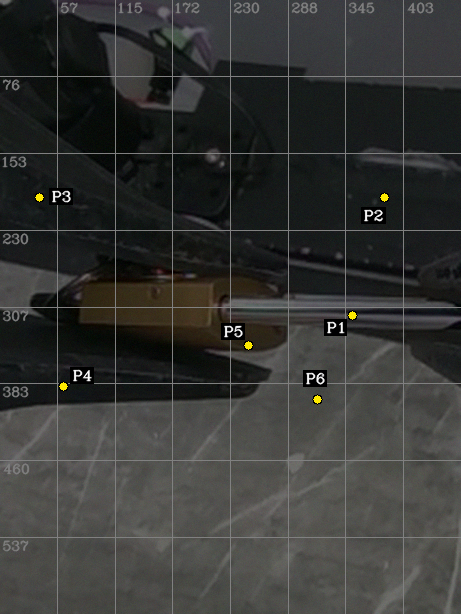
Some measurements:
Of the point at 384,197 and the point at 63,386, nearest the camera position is the point at 63,386.
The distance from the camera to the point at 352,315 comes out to 133 millimeters.
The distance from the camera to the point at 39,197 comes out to 134 millimeters.
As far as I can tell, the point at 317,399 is 437 millimeters from the camera.
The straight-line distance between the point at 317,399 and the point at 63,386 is 306 millimeters.
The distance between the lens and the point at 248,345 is 147 millimeters.
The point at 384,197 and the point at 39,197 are 351 millimeters apart.
